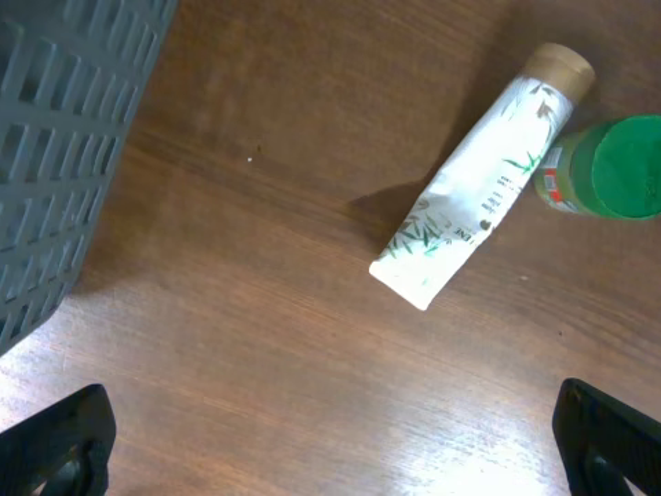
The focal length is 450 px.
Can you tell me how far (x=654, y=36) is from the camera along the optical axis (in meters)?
0.345

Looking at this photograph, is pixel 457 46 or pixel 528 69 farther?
pixel 457 46

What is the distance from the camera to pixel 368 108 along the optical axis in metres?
0.350

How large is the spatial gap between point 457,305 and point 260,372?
0.578 ft

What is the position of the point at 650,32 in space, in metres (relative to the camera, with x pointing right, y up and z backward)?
(0.252, 0.170, -0.344)

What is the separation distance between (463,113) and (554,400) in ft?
0.856

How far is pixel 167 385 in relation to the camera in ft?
1.248

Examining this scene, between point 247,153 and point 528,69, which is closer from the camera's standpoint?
point 528,69

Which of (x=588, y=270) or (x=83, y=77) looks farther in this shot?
(x=588, y=270)

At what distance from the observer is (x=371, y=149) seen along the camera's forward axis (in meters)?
0.355

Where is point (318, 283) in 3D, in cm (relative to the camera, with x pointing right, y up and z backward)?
(-1.0, -2.9, -37.0)

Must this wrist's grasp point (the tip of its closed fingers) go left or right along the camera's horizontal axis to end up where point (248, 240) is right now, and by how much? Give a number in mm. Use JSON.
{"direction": "left", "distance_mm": 67}

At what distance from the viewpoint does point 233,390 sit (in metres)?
0.382

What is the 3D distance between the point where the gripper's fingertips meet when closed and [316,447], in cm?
32.8

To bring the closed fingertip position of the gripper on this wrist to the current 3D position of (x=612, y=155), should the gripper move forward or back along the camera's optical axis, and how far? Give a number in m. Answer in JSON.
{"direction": "forward", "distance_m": 0.180}

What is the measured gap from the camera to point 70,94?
22.6 centimetres

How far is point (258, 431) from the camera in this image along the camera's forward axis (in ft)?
1.275

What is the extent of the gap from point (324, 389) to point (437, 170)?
0.677 ft

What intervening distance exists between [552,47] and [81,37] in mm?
290

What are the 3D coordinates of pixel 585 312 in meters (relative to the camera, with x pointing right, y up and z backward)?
(0.219, -0.055, -0.378)

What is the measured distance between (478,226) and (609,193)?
0.278 ft

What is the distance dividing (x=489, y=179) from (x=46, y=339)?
0.378 m

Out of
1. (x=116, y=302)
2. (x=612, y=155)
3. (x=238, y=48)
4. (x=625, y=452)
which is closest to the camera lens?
(x=625, y=452)

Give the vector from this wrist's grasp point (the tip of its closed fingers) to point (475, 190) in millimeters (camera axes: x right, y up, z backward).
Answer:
(107, 76, -235)

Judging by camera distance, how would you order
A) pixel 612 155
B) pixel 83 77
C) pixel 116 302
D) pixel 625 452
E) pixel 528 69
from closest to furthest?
pixel 625 452
pixel 83 77
pixel 612 155
pixel 528 69
pixel 116 302

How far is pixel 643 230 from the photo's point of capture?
368 mm

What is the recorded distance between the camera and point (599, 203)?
0.282 metres
